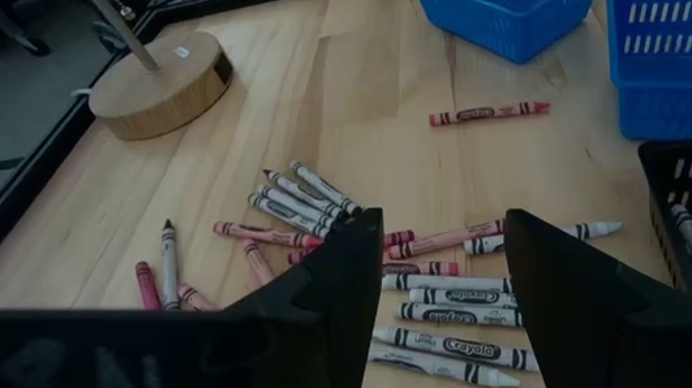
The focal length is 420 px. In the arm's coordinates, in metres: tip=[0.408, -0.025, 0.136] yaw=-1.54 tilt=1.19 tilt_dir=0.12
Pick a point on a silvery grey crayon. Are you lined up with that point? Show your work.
Silvery grey crayon: at (508, 357)
Where the gripper would land if lowered vertically: below the picture
Error right in the picture ≈ 0.012 m
Error up in the picture ≈ 0.018 m
Picture right, in the arm's axes = (cos(yaw), sin(yaw)) = (cos(-1.54), sin(-1.54)) = (0.031, -1.000)
Picture up, in the arm's axes = (-sin(yaw), cos(yaw)) = (1.000, 0.031)
Move = error right * picture right + error up * picture up = 0.012 * (0.031, -1.000) + 0.018 * (1.000, 0.031) = (0.018, -0.011) m
New position = tip + move = (0.408, -0.025) + (0.018, -0.011) = (0.426, -0.036) m
Distance to move = sqrt(0.018^2 + (-0.011)^2) = 0.021 m
Lined up (within 0.02 m)? 0.021 >= 0.02, so no
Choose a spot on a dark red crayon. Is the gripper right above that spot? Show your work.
Dark red crayon: at (446, 119)
Where the gripper would land if lowered vertically: below the picture
Error right in the picture ≈ -0.006 m
Error up in the picture ≈ 0.199 m
Picture right, in the arm's axes = (cos(yaw), sin(yaw)) = (cos(-1.54), sin(-1.54)) = (0.031, -1.000)
Picture up, in the arm's axes = (-sin(yaw), cos(yaw)) = (1.000, 0.031)
Move = error right * picture right + error up * picture up = -0.006 * (0.031, -1.000) + 0.199 * (1.000, 0.031) = (0.199, 0.012) m
New position = tip + move = (0.408, -0.025) + (0.199, 0.012) = (0.607, -0.013) m
Distance to move = sqrt(0.199^2 + 0.012^2) = 0.199 m
Lined up (within 0.02 m)? 0.199 >= 0.02, so no
